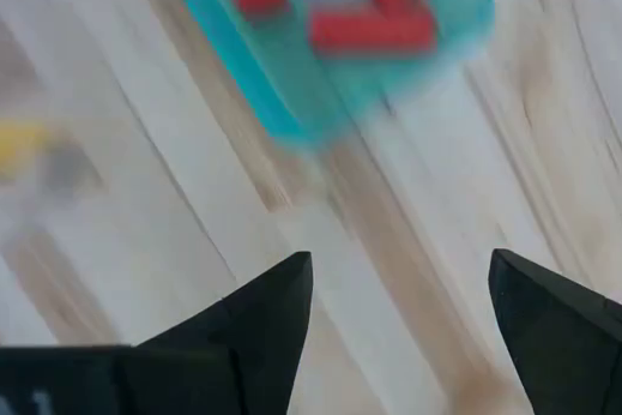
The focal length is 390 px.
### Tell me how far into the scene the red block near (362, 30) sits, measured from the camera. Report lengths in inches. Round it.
Approximately 9 in

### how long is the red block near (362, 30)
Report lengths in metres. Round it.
Approximately 0.07 m

